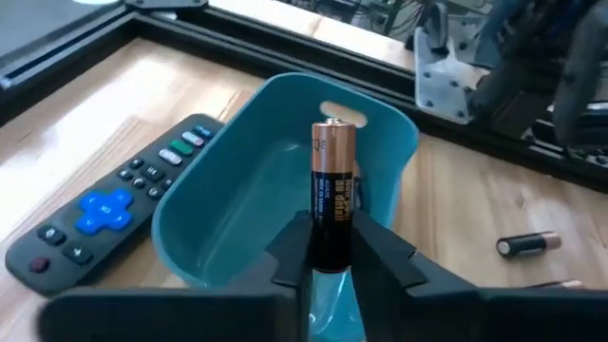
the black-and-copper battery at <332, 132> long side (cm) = 4.7
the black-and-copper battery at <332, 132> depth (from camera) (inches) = 3.6
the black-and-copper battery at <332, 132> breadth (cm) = 1.2
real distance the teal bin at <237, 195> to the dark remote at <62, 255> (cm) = 9.5
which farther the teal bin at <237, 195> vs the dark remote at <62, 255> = teal bin
